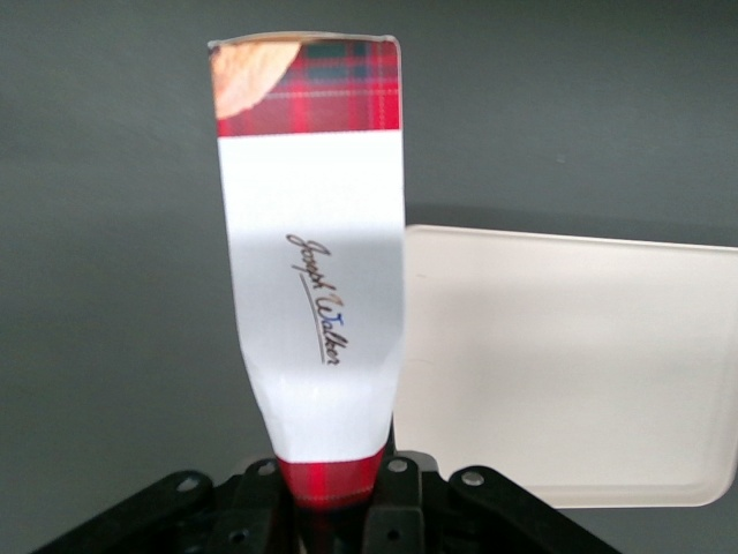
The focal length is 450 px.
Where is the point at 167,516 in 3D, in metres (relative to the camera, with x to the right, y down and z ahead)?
(-0.045, 0.052, 0.098)

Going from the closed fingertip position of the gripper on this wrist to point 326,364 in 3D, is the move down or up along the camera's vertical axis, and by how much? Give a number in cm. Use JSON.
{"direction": "up", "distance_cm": 3.4}

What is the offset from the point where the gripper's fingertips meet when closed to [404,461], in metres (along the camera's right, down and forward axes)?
(0.021, -0.005, -0.045)

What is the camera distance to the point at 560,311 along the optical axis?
1.271ft

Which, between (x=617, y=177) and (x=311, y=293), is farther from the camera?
(x=617, y=177)

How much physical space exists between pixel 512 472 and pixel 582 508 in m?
0.09

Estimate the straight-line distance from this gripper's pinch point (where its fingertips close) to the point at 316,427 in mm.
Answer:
60

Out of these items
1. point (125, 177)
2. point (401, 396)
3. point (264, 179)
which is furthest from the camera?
point (401, 396)

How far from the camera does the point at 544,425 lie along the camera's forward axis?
408 mm

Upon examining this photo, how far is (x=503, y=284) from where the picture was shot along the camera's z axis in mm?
375

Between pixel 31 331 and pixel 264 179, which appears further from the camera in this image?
pixel 31 331

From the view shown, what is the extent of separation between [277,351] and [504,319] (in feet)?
1.02

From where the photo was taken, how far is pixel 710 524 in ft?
1.48

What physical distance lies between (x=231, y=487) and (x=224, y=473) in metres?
0.30

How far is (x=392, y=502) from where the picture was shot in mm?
98

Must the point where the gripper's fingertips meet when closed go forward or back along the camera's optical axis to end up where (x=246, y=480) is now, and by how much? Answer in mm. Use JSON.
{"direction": "back", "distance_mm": 51}

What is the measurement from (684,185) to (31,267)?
0.53 m

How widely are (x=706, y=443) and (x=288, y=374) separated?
499 mm

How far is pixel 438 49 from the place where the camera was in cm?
33.5

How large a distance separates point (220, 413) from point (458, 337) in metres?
0.21

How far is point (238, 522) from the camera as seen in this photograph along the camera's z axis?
89 millimetres

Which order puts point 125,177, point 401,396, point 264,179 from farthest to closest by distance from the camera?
point 401,396, point 125,177, point 264,179

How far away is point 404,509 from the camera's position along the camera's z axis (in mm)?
92

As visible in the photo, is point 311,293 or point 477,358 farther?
point 477,358

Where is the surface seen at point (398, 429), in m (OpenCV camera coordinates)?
(0.023, 0.128, 0.388)

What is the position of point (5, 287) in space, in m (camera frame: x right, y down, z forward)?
(-0.272, 0.004, 0.330)

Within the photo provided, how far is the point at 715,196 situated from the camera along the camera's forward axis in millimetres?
385
